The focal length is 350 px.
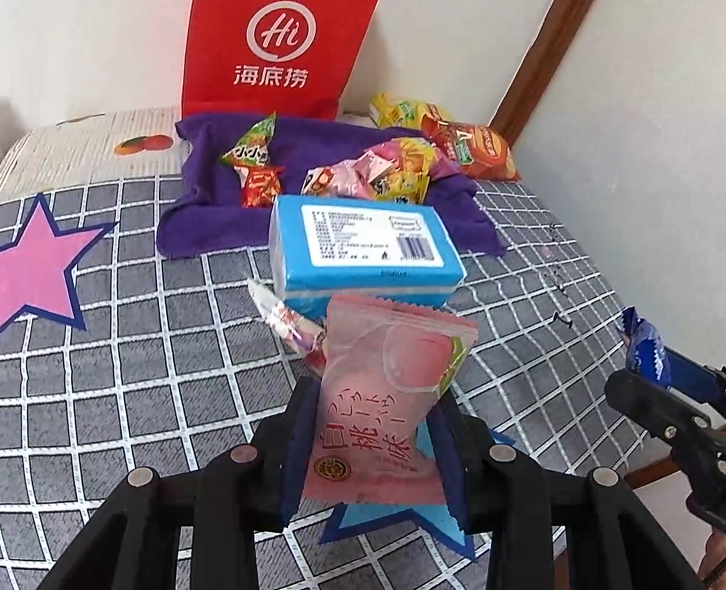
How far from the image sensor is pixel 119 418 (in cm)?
18.6

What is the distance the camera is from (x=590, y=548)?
47 millimetres

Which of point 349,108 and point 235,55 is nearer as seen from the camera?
point 235,55

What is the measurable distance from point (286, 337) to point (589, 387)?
1.090 ft

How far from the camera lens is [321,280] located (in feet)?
0.824

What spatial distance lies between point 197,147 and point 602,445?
0.547 meters

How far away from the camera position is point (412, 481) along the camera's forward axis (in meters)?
0.106

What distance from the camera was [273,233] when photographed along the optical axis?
28.4cm

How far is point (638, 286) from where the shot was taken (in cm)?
55.4

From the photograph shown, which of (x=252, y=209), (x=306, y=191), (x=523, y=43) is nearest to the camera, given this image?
(x=252, y=209)

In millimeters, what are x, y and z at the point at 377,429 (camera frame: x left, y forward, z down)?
(-4, 106, 43)

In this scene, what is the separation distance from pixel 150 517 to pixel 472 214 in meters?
0.426

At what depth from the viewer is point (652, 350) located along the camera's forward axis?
0.383 feet

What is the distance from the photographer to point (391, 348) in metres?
0.108

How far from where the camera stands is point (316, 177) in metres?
0.331

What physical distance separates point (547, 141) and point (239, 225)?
716 millimetres

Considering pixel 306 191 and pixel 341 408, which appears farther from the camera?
pixel 306 191

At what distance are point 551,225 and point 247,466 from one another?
622 mm

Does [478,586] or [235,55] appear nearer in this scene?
[478,586]

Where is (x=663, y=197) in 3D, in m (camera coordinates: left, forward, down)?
(-0.566, 0.468, -0.186)

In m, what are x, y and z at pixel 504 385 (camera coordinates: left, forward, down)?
(-0.130, 0.300, 0.083)

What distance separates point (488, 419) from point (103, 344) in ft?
1.025

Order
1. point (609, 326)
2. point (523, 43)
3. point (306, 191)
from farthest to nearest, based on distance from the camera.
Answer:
point (523, 43)
point (609, 326)
point (306, 191)
